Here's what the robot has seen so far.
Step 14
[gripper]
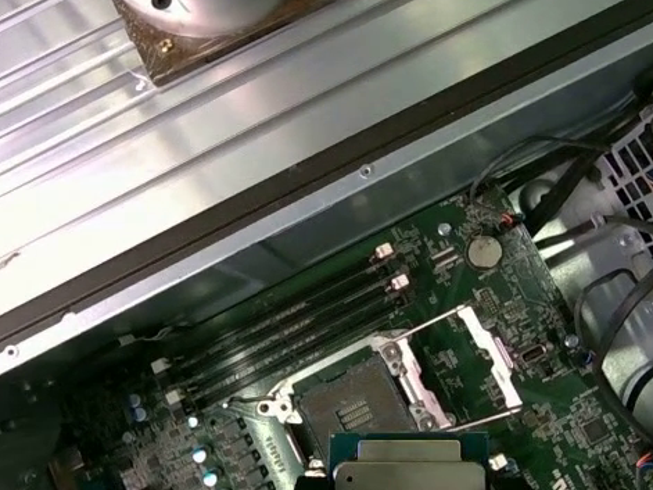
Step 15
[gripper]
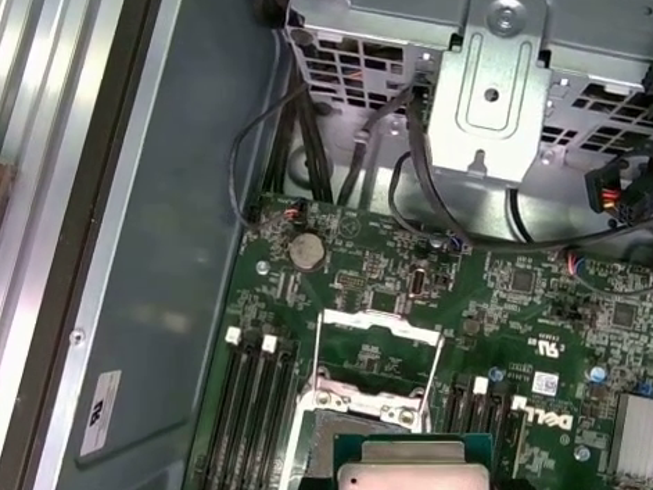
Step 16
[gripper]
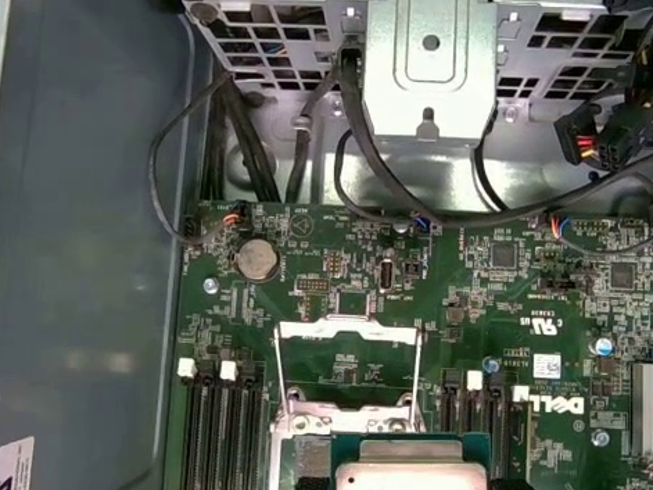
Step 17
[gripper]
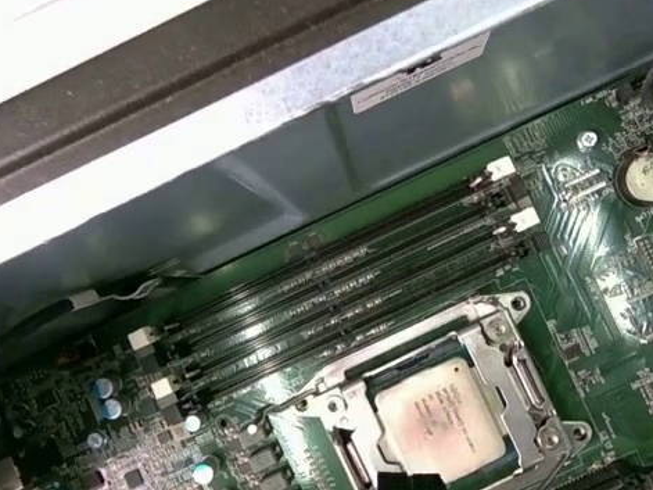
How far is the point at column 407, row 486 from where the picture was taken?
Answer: About 13.5 centimeters
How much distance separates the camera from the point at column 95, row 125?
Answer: About 7.3 centimeters
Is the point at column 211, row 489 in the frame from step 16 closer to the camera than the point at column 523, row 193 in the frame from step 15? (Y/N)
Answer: Y
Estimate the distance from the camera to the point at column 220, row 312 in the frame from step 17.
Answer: About 22.1 centimeters
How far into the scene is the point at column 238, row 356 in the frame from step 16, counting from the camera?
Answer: About 27.6 centimeters
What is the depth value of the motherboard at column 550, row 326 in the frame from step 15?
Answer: About 29.6 centimeters
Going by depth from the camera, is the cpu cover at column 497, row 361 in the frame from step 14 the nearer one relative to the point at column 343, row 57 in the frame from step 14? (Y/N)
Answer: Y
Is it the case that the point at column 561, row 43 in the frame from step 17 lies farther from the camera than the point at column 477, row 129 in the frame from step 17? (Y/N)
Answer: N
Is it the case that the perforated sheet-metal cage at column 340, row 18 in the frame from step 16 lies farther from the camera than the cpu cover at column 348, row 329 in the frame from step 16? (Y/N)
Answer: N
